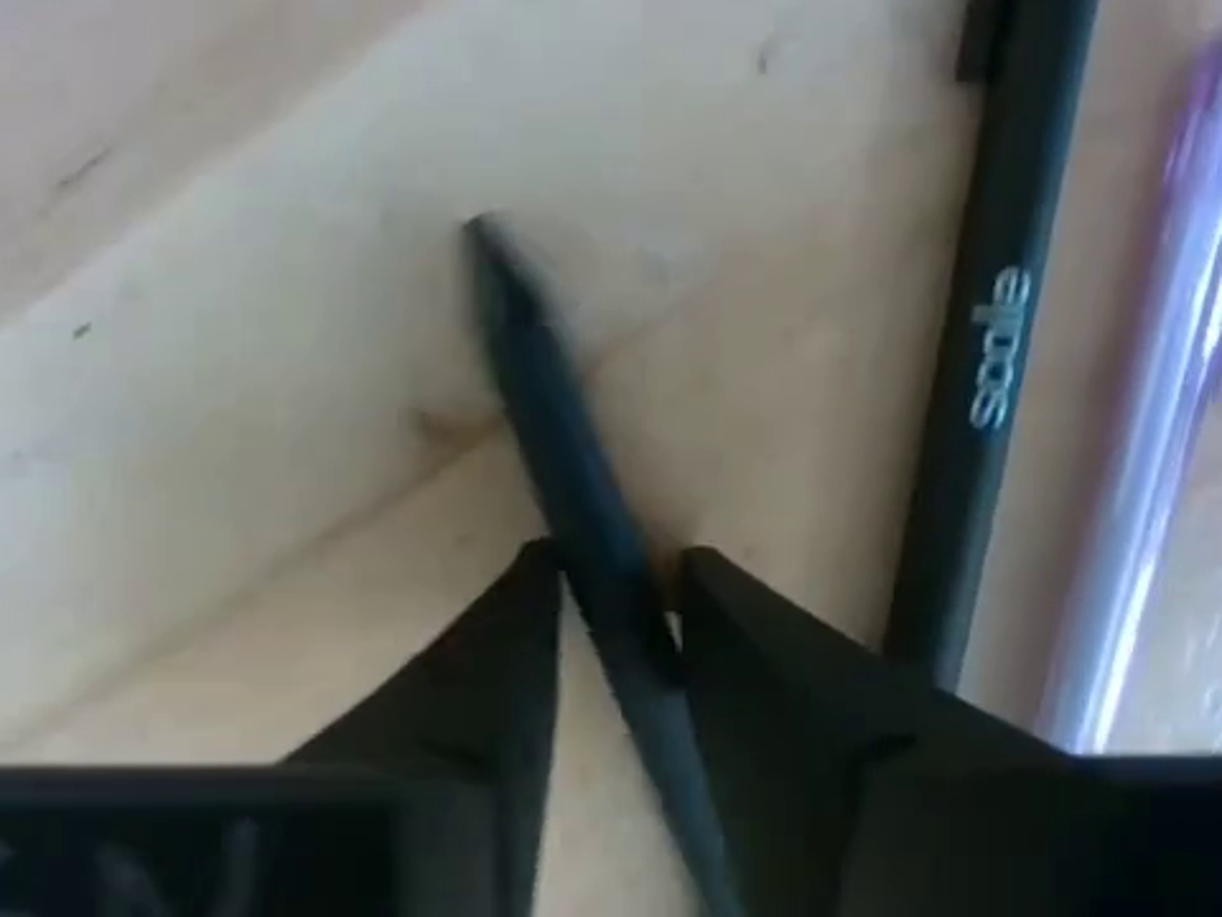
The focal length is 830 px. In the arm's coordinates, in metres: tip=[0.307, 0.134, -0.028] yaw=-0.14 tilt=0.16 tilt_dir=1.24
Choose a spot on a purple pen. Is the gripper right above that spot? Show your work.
Purple pen: at (1185, 332)
Spot straight below the gripper: (636, 594)
Error right in the image ≈ 0.051 m
Error up in the image ≈ 0.035 m
Image right, in the arm's axes = (cos(yaw), sin(yaw)) = (cos(-0.14), sin(-0.14)) = (0.990, -0.140)
Image up, in the arm's axes = (-sin(yaw), cos(yaw)) = (0.140, 0.990)
Move = error right × image right + error up × image up = 0.051 × (0.990, -0.140) + 0.035 × (0.140, 0.990) = (0.055, 0.028) m
Goal = tip + move = (0.307, 0.134) + (0.055, 0.028) = (0.362, 0.162) m
Length of the move = √(0.055² + 0.028²) = 0.062 m
Lined up (within 0.02 m)? 0.062 ≥ 0.02, so no
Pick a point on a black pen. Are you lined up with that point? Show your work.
Black pen: at (996, 357)
Spot straight below the gripper: (636, 594)
Error right in the image ≈ 0.032 m
Error up in the image ≈ 0.034 m
Image right, in the arm's axes = (cos(yaw), sin(yaw)) = (cos(-0.14), sin(-0.14)) = (0.990, -0.140)
Image up, in the arm's axes = (-sin(yaw), cos(yaw)) = (0.140, 0.990)
Move = error right × image right + error up × image up = 0.032 × (0.990, -0.140) + 0.034 × (0.140, 0.990) = (0.036, 0.029) m
Goal = tip + move = (0.307, 0.134) + (0.036, 0.029) = (0.343, 0.163) m
Length of the move = √(0.036² + 0.029²) = 0.046 m
Lined up (within 0.02 m)? 0.046 ≥ 0.02, so no
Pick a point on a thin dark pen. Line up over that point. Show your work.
Thin dark pen: at (548, 436)
Spot straight below the gripper: (636, 594)
Error right in the image ≈ -0.012 m
Error up in the image ≈ 0.026 m
Image right, in the arm's axes = (cos(yaw), sin(yaw)) = (cos(-0.14), sin(-0.14)) = (0.990, -0.140)
Image up, in the arm's axes = (-sin(yaw), cos(yaw)) = (0.140, 0.990)
Move = error right × image right + error up × image up = -0.012 × (0.990, -0.140) + 0.026 × (0.140, 0.990) = (-0.008, 0.027) m
Goal = tip + move = (0.307, 0.134) + (-0.008, 0.027) = (0.299, 0.161) m
Length of the move = √((-0.008)² + 0.027²) = 0.028 m
Already lined up (within 0.02 m)? 0.028 ≥ 0.02, so no
